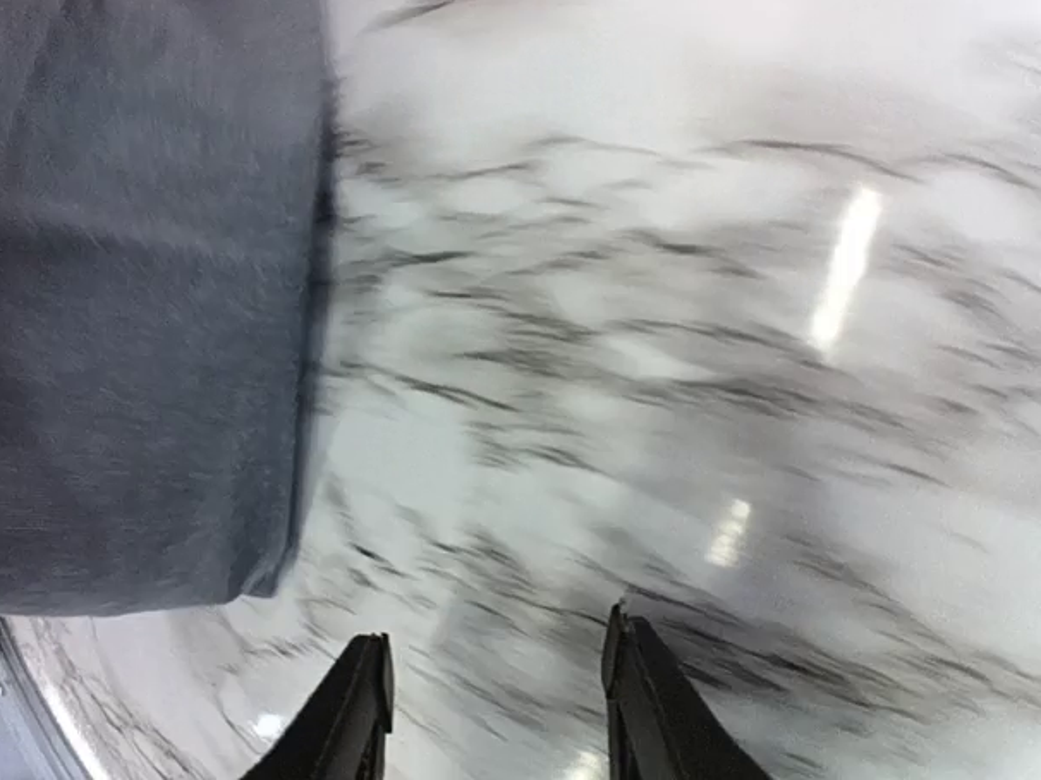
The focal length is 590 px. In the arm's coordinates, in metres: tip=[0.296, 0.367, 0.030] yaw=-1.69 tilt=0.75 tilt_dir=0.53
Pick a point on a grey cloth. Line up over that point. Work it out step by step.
Grey cloth: pixel (134, 97)
Spot straight below the gripper: (528, 632)
Gap right in the picture: about -0.060 m
Gap up in the picture: about 0.109 m
Picture right, in the arm's axes = (cos(yaw), sin(yaw)) = (cos(-1.69), sin(-1.69)) = (-0.119, -0.993)
Picture up, in the arm's axes = (-sin(yaw), cos(yaw)) = (0.993, -0.119)
Move = gap right * picture right + gap up * picture up = -0.060 * (-0.119, -0.993) + 0.109 * (0.993, -0.119) = (0.115, 0.047) m
New position = tip + move = (0.296, 0.367) + (0.115, 0.047) = (0.411, 0.414) m
Distance to move = sqrt(0.115^2 + 0.047^2) = 0.124 m
Lined up already (within 0.02 m)? 0.124 >= 0.02, so no
